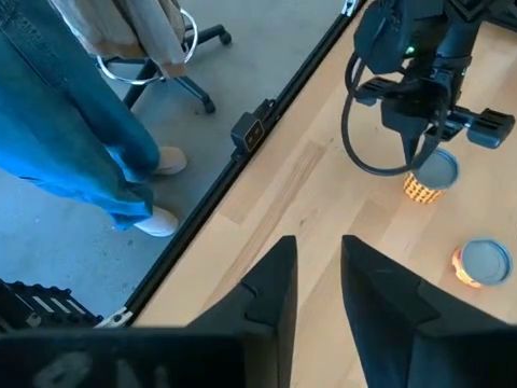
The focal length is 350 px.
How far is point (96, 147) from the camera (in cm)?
96.5
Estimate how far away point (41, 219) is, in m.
1.427
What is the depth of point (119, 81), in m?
1.515
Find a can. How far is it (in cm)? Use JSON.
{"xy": [429, 181], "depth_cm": 47.6}
